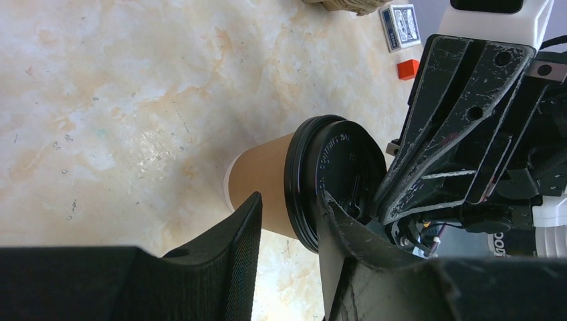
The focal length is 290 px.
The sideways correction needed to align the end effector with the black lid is 2.7 centimetres right.
